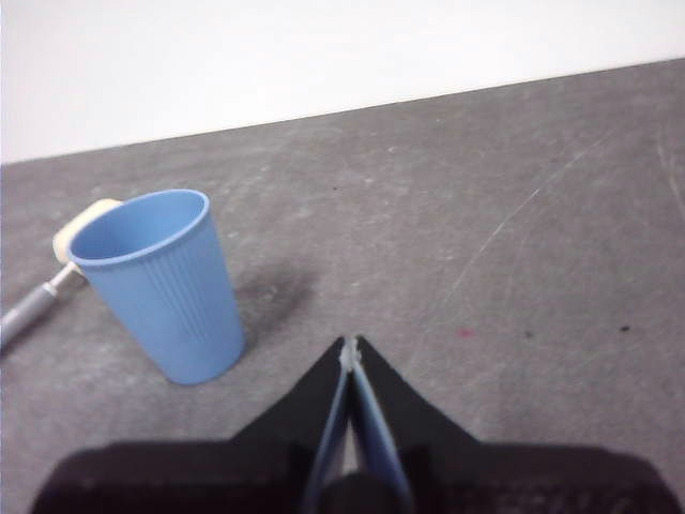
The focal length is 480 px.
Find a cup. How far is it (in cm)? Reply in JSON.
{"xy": [151, 256], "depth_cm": 25.0}
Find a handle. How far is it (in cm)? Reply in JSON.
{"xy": [39, 300], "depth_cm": 41.1}
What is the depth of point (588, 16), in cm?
62.5
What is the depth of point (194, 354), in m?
0.297
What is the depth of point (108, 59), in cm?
75.5
